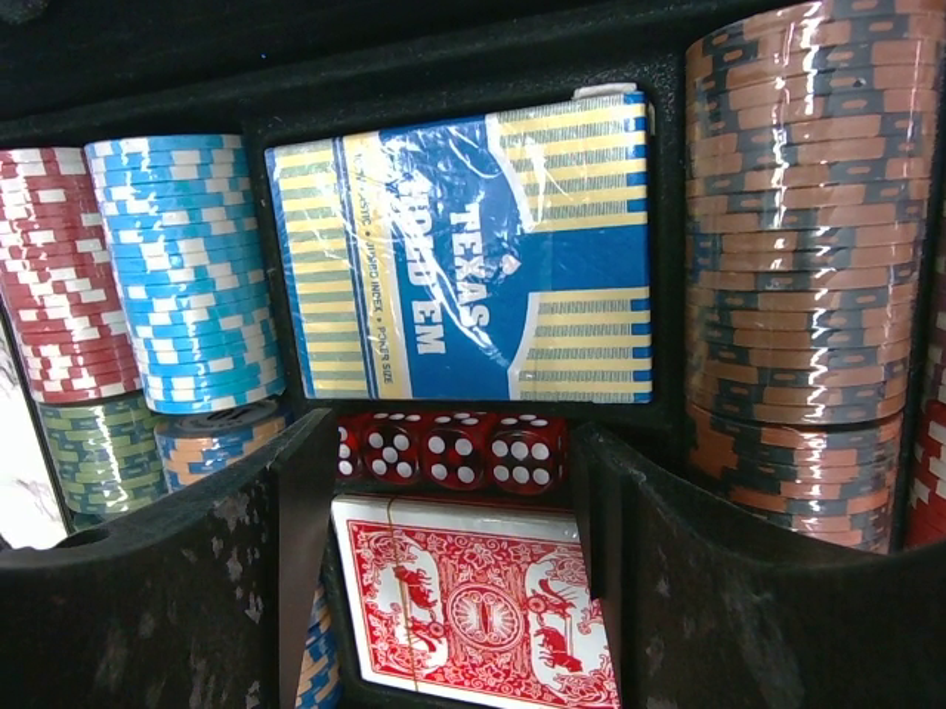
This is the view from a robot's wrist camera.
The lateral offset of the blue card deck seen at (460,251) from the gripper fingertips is 0.002m to the right.
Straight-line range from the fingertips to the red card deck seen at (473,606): 0.052m.
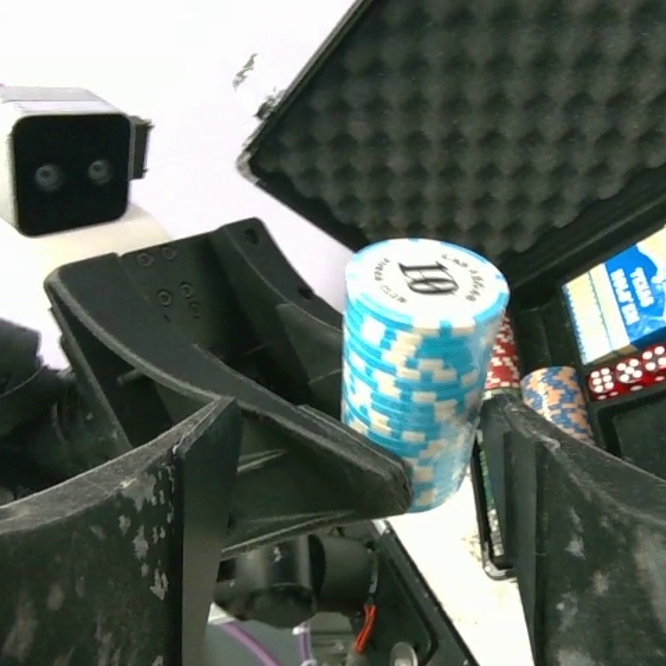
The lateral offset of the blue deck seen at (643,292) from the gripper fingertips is 0.166m to the right.
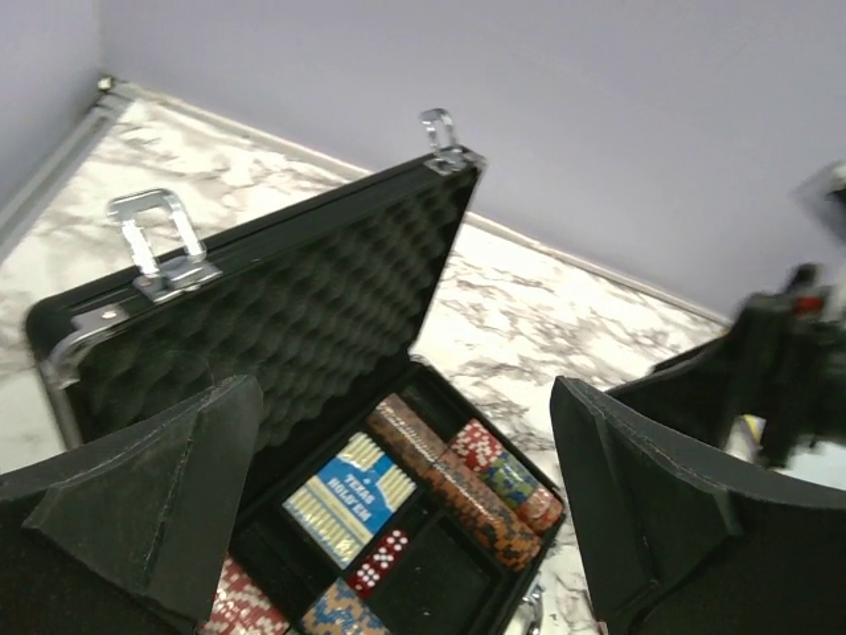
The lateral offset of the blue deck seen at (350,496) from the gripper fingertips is 0.053m to the left.
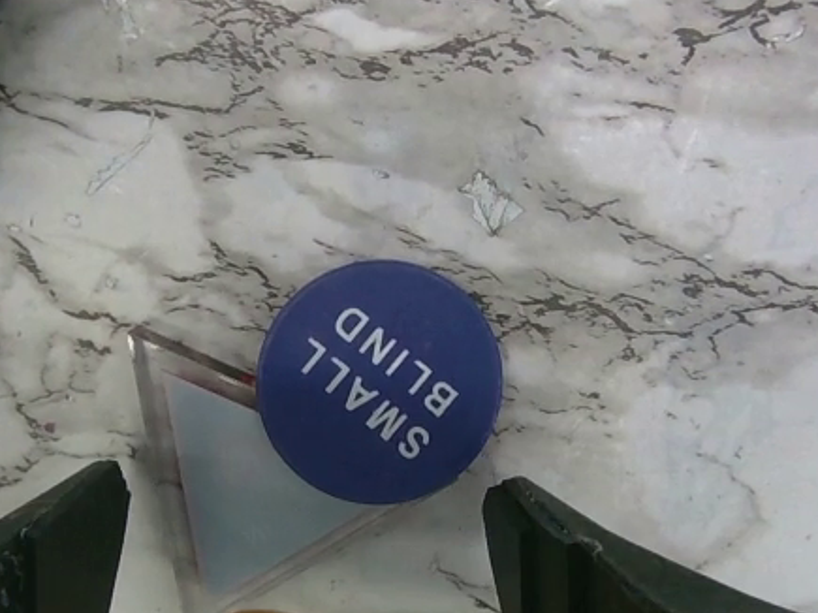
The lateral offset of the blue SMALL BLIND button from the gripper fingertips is 0.014m to the right.
